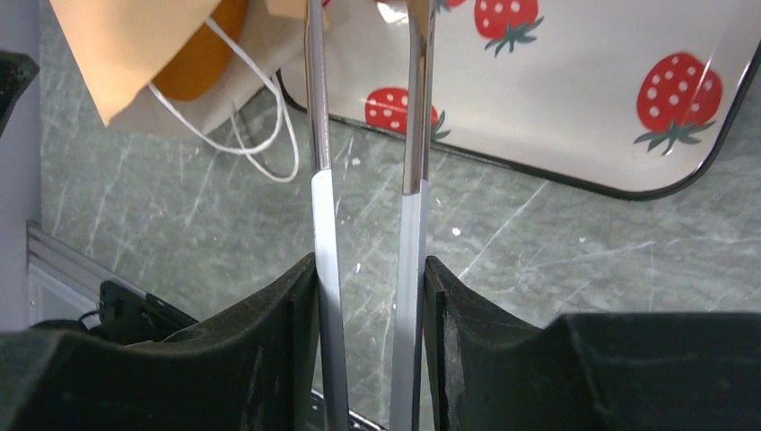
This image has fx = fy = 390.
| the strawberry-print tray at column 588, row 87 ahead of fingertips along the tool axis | 16.6 centimeters |
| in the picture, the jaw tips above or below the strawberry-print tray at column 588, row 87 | below |
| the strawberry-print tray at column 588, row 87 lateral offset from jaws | 14.9 centimeters to the right |
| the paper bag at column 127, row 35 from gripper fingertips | 28.9 centimeters |
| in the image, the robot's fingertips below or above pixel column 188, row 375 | above |
